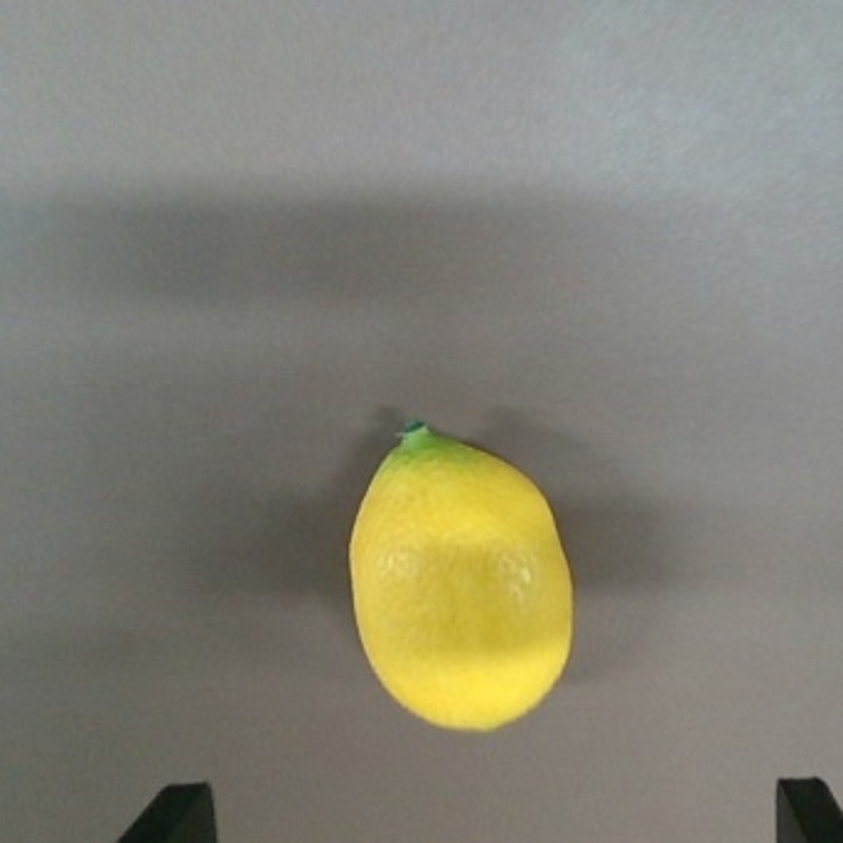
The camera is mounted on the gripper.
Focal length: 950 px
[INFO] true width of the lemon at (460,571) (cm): 6
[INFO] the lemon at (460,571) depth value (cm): 24
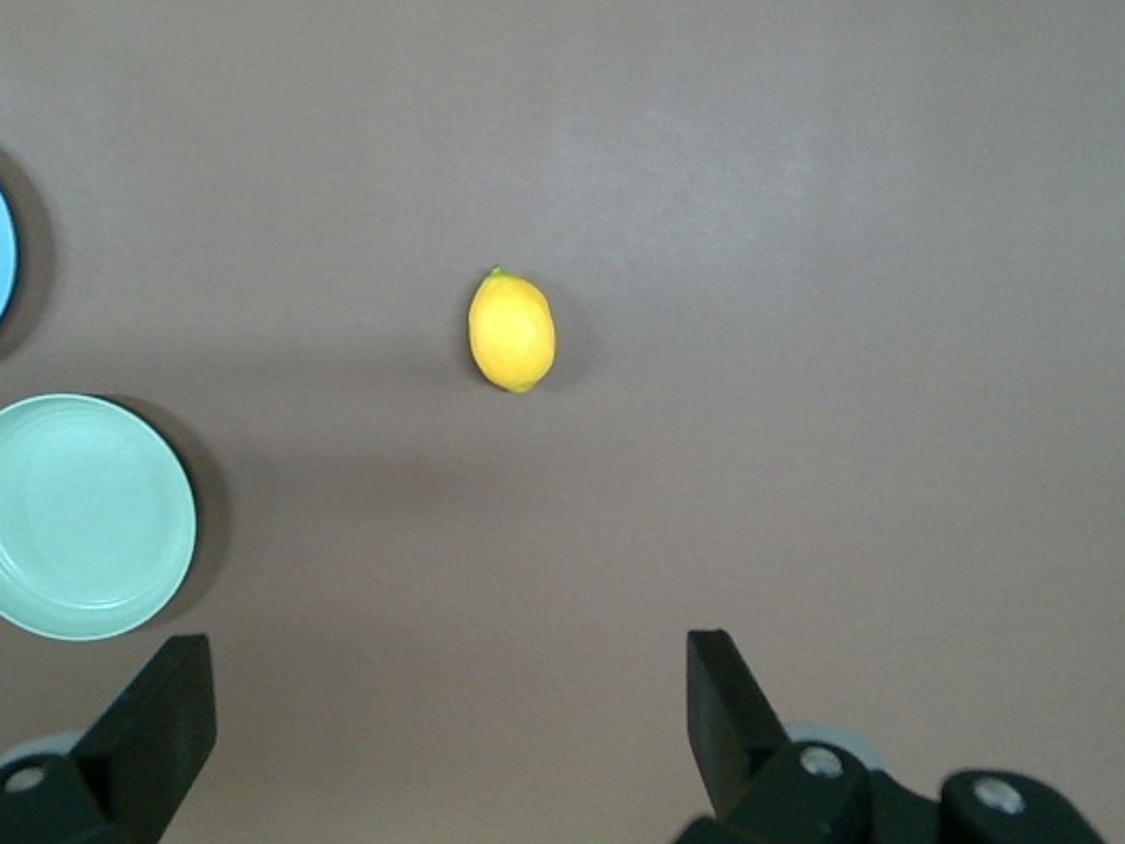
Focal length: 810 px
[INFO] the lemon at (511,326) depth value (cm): 56
